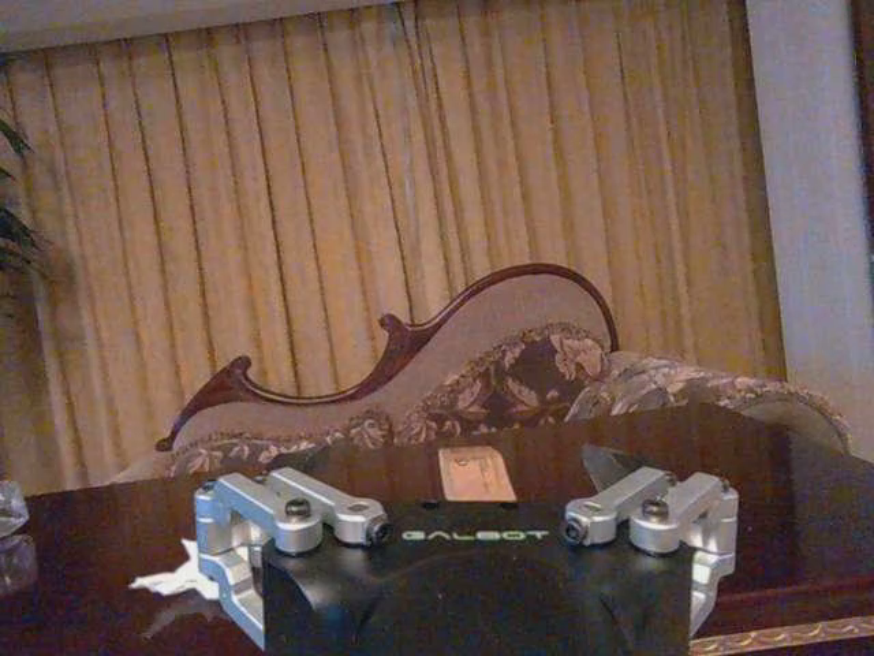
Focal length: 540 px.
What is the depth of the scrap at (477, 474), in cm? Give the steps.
Physical size ~ 6.6 cm
Endpoints: (440, 474), (508, 474)
Apparent size = 508 - 440 = 68 px
Distance from the camera = focal length * physical size / apparent size = 540 * 6.6 / 68 = 52.4 cm
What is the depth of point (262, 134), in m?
2.394
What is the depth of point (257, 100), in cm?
239.1
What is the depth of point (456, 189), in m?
2.438
